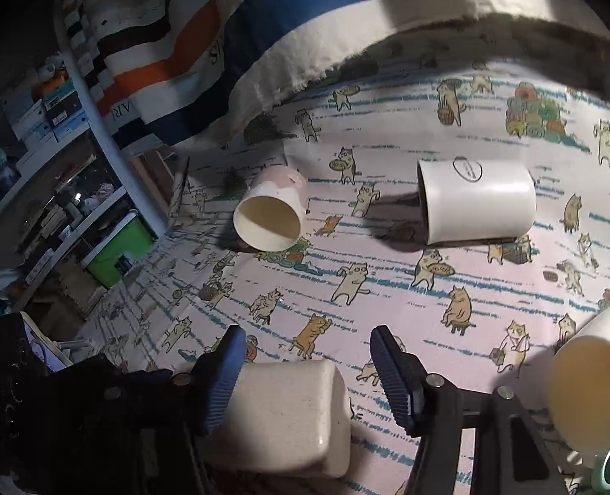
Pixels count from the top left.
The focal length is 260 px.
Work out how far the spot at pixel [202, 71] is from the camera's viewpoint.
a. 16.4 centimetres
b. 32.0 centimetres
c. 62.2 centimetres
b.
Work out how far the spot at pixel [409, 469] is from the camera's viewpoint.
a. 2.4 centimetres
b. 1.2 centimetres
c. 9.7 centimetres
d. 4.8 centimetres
c.
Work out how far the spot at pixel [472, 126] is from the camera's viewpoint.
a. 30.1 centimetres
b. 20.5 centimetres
b.
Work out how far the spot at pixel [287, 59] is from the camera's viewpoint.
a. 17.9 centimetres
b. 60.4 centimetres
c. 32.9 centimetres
a.
